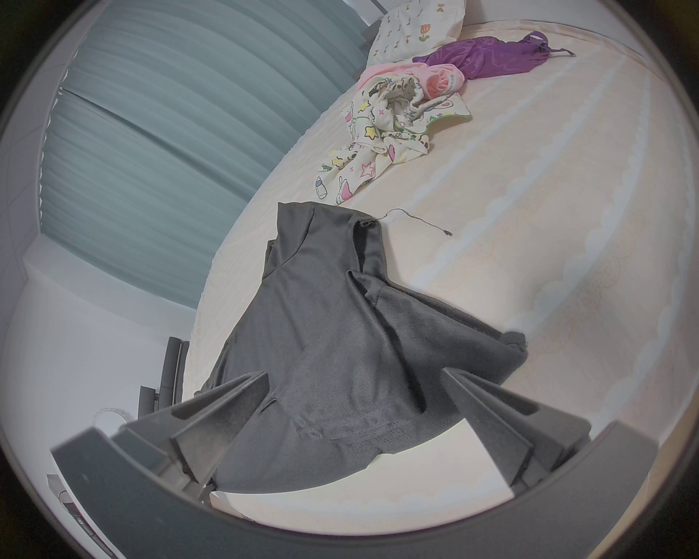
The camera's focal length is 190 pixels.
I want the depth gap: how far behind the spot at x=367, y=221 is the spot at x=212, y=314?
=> Around 445 mm
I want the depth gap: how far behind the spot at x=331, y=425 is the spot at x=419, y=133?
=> Around 51 mm
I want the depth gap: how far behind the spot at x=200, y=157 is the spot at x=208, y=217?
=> Around 363 mm
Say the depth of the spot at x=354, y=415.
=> Around 132 mm
